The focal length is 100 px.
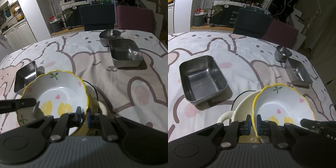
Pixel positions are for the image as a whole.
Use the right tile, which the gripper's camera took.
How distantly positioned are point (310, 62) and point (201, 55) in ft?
10.200

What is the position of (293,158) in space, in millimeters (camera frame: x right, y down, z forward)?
(25, 43, 40)

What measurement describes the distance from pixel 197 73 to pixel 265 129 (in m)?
0.264

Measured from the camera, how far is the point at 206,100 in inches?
8.91

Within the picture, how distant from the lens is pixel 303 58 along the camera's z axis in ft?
1.968

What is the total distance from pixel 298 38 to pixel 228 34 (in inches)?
85.57

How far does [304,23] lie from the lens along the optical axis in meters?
1.667

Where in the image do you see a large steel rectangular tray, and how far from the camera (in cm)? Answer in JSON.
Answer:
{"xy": [203, 80], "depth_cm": 25.9}

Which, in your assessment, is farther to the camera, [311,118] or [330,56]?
[330,56]

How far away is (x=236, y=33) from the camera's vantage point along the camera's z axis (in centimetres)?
106.6

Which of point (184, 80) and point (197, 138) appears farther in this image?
point (184, 80)

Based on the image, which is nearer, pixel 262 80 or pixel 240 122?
pixel 240 122

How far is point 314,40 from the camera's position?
2.339 m

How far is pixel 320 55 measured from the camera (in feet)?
7.256

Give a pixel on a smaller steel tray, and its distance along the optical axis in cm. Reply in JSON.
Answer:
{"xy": [298, 72], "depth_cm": 43.6}

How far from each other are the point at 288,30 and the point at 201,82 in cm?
198.4

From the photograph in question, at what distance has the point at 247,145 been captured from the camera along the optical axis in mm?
56

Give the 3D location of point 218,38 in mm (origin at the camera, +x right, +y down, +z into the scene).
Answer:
(-165, -229, 424)

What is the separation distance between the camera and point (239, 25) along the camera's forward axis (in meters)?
0.979

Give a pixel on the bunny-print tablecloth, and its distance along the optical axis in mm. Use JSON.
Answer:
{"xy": [241, 58], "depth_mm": 372}

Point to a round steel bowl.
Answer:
(282, 53)
